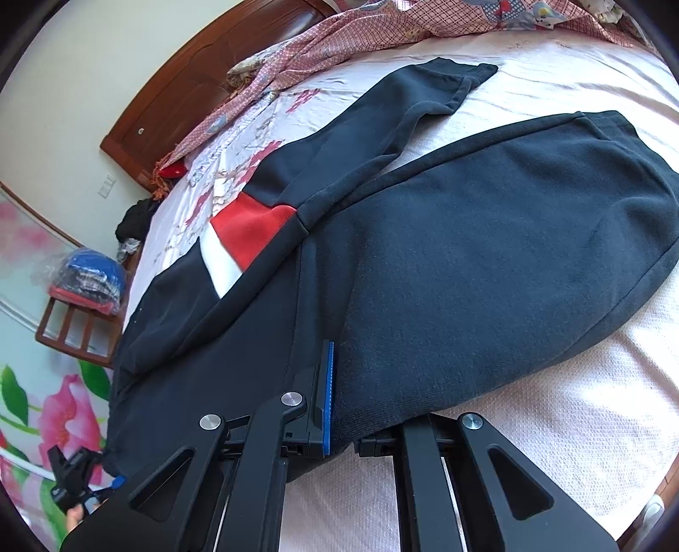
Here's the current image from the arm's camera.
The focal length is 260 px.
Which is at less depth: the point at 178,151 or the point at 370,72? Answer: the point at 370,72
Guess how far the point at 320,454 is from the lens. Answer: 6.6 centimeters
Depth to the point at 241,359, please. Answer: 18.7 centimeters
